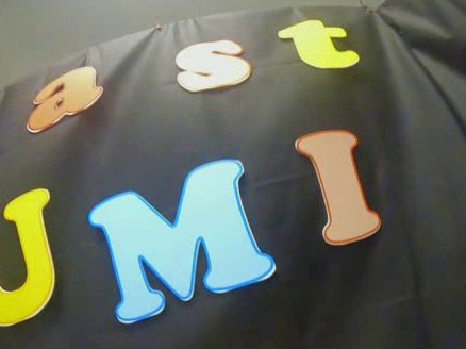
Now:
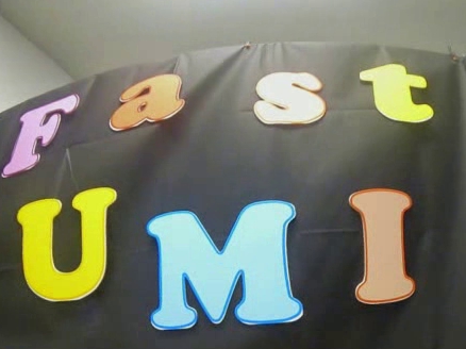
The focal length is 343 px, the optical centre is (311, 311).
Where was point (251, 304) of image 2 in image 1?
[219, 271]
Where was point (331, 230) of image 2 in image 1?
[284, 178]
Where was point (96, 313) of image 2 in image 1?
[57, 324]
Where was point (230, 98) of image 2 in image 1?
[150, 76]
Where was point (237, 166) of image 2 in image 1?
[172, 137]
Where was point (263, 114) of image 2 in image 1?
[187, 83]
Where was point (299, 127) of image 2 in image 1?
[227, 88]
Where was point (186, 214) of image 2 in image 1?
[128, 195]
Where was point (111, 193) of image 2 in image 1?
[42, 193]
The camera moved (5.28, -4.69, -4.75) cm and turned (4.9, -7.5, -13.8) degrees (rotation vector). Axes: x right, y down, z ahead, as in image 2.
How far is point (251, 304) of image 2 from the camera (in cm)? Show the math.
Same point in image 1: (219, 271)
Lens distortion: too large to triangulate
Estimated depth ≈ 74.1 cm
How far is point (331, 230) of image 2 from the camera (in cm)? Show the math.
Same point in image 1: (284, 178)
Lens distortion: too large to triangulate
Estimated depth ≈ 75.4 cm
